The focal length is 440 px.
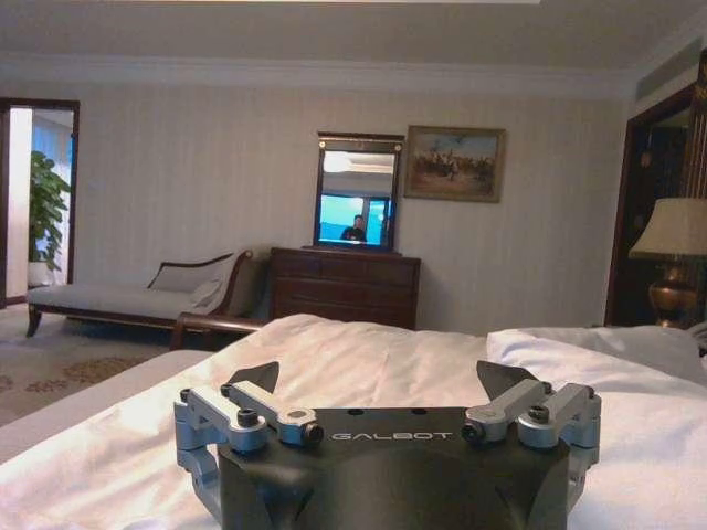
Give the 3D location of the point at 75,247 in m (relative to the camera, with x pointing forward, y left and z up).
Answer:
(4.077, 2.632, 0.207)

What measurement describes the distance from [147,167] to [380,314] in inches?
99.96

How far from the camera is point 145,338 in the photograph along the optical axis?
3605mm

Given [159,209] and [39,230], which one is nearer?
[159,209]

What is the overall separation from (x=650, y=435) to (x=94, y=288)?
396.2 cm

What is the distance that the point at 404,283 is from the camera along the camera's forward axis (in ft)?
10.732

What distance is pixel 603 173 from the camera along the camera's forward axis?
3.513 metres

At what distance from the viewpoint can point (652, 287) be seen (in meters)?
2.335

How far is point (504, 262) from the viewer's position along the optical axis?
11.961ft

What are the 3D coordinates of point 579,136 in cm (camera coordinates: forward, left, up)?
(352.1, -182.3, 108.6)

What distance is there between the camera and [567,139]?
3535mm

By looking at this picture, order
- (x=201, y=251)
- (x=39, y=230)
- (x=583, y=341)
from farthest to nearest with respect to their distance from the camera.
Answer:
(x=39, y=230), (x=201, y=251), (x=583, y=341)

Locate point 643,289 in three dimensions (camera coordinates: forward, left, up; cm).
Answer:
(326.6, -217.8, -15.1)

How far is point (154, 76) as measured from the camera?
392.9 cm

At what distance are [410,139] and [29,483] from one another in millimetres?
3540

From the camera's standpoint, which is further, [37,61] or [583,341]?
[37,61]

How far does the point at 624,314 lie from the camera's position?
3.344 meters

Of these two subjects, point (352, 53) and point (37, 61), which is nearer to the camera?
point (352, 53)

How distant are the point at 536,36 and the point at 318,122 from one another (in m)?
1.784

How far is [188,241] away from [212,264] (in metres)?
0.347

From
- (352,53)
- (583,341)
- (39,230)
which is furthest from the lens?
(39,230)

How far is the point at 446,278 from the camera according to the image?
3.711 meters

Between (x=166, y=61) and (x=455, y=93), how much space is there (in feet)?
8.469
